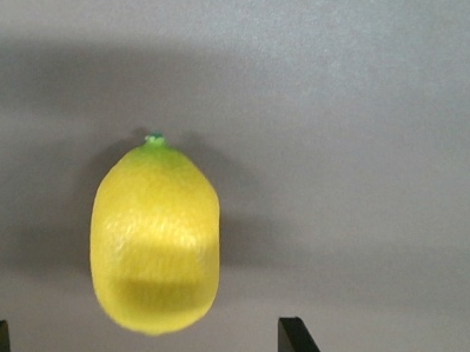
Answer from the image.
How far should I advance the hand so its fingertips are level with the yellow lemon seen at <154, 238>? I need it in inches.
0.7 inches
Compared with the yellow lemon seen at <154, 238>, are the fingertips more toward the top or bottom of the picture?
bottom
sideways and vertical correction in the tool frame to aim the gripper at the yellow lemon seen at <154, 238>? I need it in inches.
0.1 inches right, then 1.1 inches up
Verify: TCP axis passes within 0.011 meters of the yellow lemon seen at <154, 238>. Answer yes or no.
no
